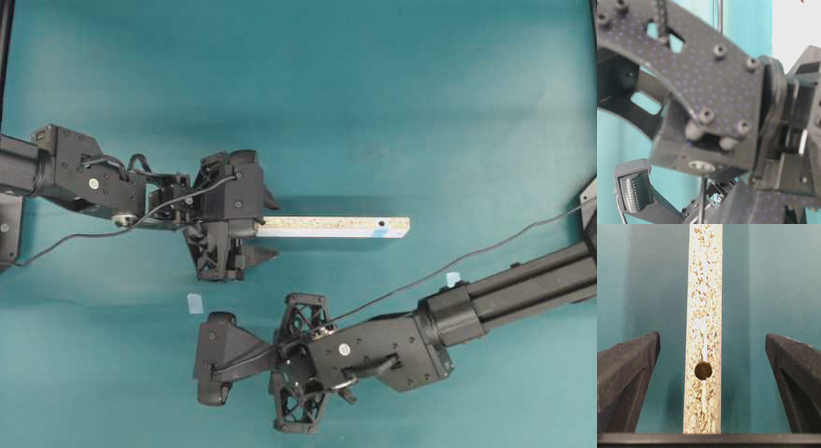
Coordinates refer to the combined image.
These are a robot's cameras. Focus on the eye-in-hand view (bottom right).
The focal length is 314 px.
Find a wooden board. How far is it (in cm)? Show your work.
Location: (704, 310)
Edges: (686, 321), (721, 322)
Size in pixels = √((721 - 686)² + (322 - 321)²) = 35 px
True size ≈ 1.5 cm
Depth = focal length · true size / size in pixels = 314 · 1.5 / 35 = 13.5 cm
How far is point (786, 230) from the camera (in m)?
0.199
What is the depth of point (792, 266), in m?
0.196
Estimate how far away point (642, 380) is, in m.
0.140
